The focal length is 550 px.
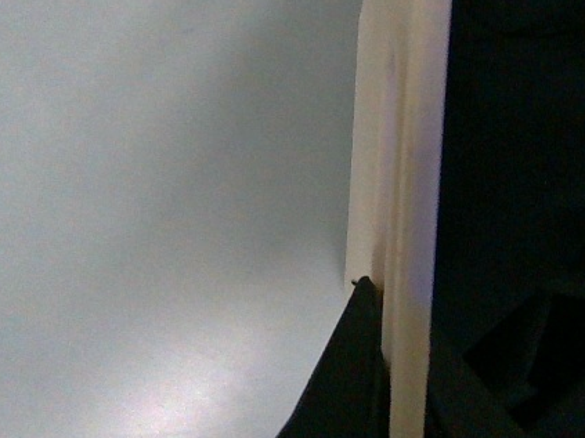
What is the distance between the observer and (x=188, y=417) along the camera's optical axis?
29.8cm

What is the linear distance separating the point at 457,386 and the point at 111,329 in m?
0.25

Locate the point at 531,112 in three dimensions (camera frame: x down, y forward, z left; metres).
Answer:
(-0.045, 0.229, -0.102)

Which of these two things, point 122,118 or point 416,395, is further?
point 122,118

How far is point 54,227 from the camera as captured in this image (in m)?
0.29

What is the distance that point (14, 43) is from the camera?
0.900 ft

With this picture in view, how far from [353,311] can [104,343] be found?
9.39 inches

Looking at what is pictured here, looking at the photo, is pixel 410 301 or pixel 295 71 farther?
pixel 295 71

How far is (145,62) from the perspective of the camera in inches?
10.71

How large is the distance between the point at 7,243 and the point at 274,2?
0.18 metres

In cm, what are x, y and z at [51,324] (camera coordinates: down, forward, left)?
(5.4, 29.4, 12.4)

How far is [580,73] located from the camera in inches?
8.94

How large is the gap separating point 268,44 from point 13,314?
0.627ft

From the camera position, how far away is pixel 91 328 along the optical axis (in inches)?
11.55

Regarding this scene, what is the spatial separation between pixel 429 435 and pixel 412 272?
20mm

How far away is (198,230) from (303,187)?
5.8cm

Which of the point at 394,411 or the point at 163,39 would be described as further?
the point at 163,39

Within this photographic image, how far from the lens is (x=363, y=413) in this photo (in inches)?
2.65

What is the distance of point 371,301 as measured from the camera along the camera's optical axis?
89 mm

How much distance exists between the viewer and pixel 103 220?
0.28m

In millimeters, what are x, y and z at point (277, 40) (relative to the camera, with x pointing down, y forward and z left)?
(-87, 267, 7)
